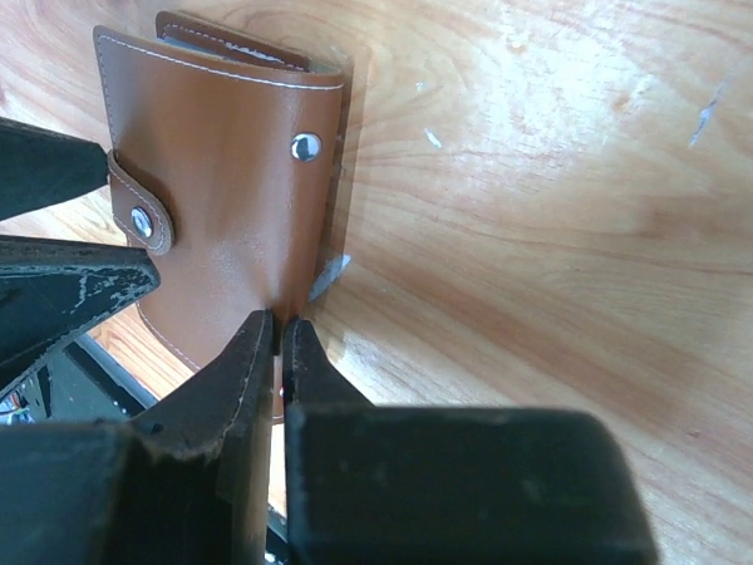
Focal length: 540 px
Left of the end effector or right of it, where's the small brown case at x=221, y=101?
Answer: Left
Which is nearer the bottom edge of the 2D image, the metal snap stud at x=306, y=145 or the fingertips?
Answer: The fingertips
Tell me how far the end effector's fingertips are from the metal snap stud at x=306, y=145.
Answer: Roughly 0.053 m
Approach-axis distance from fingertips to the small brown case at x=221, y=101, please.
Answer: Roughly 0.030 m
